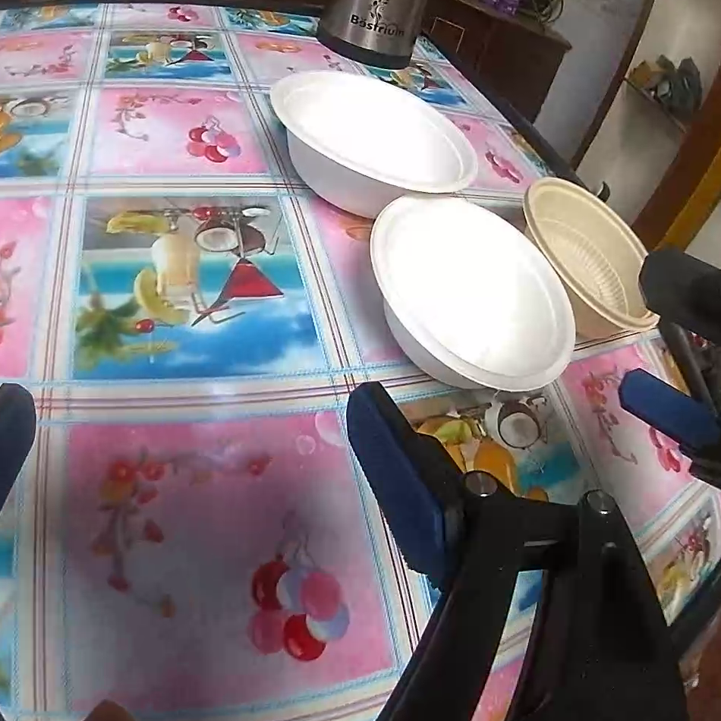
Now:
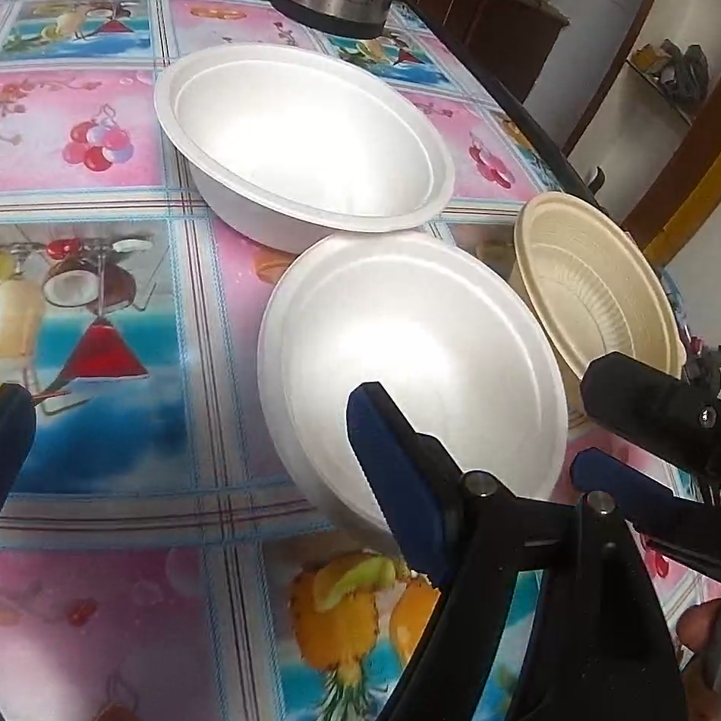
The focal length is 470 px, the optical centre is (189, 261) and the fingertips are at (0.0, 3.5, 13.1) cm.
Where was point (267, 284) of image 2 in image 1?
[353, 238]
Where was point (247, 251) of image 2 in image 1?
[336, 217]
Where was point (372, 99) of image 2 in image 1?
[415, 110]
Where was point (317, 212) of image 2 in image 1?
[395, 178]
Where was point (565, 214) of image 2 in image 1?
[561, 195]
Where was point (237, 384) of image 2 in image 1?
[345, 302]
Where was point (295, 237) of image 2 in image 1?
[373, 203]
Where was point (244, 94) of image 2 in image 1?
[329, 103]
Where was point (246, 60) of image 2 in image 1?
[323, 81]
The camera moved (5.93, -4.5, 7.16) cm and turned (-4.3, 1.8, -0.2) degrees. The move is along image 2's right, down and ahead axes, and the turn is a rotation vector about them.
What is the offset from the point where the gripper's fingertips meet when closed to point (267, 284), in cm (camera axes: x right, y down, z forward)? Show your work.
Same point in image 1: (353, 238)
Lens distortion: small
Without the rotation = (353, 238) rotated by (4.3, -1.8, 0.2) degrees = (338, 203)
Shift in y = 203 − 284 = -81 px
Pixels from centre = 203 − 261 = -58 px
Depth = (focal length × move down − pixels from centre × move ahead) / shift = (470 × (-4.5) − (-58) × 7.16) / (-81) = (-2115 − (-415.28)) / (-81) = -1699.72 / (-81) = 21.0 cm
Right of the camera = (x − centre x) × depth / focal length = (267 − 189) × 21.0 / 470 = 3.5 cm
Down from the camera = (y − centre y) × depth / focal length = (284 − 261) × 21.0 / 470 = 1.0 cm
From the fingertips = (right, down, depth) − fingertips = (3.5, 1.0, 21.0) − (0.0, 3.5, 13.1) = (3.5, -2.5, 7.9) cm
Between the fingers? no
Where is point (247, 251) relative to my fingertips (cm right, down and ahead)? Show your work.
Same point in image 1: (336, 217)
Lens distortion: too large to triangulate
Depth ≈ 22.2 cm
Right of the camera = (x − centre x) × depth / focal length = (247 − 189) × 22.2 / 470 = 2.7 cm
Down from the camera = (y − centre y) × depth / focal length = (251 − 261) × 22.2 / 470 = -0.5 cm
From the fingertips = (right, down, depth) − fingertips = (2.7, -0.5, 22.2) − (0.0, 3.5, 13.1) = (2.7, -4.0, 9.1) cm
Between the fingers? no
